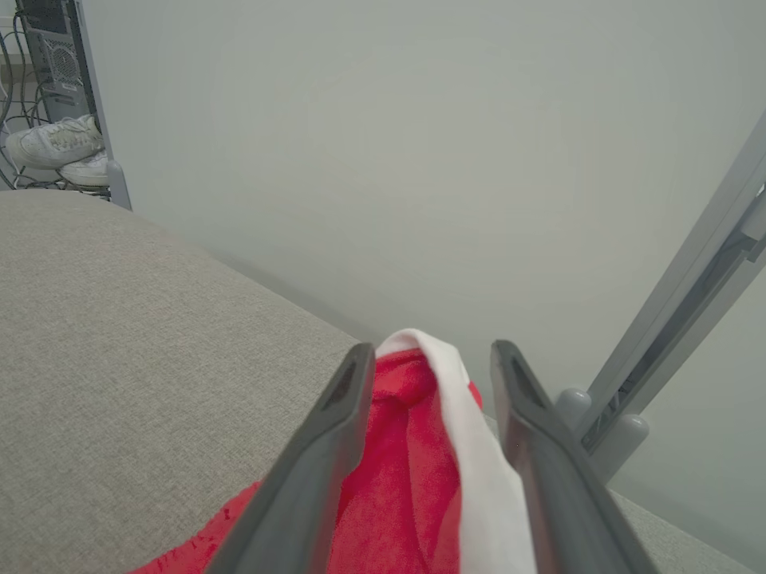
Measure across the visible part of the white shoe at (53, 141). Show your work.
True size ~ 9.9 cm
Endpoints: (49, 124), (61, 166)
Size in the image = sqrt((61 - 49)**2 + (166 - 124)**2) = 44 px
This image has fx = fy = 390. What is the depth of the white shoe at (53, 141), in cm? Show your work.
Distance from the camera = focal length * true size / size in the image = 390 * 9.9 / 44 = 87.8 cm
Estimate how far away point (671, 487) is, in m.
0.520
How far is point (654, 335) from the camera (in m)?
0.446
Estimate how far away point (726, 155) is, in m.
0.342
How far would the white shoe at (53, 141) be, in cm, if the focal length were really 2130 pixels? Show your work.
Distance from the camera = focal length * true size / size in the image = 2130 * 9.9 / 44 = 479.2 cm
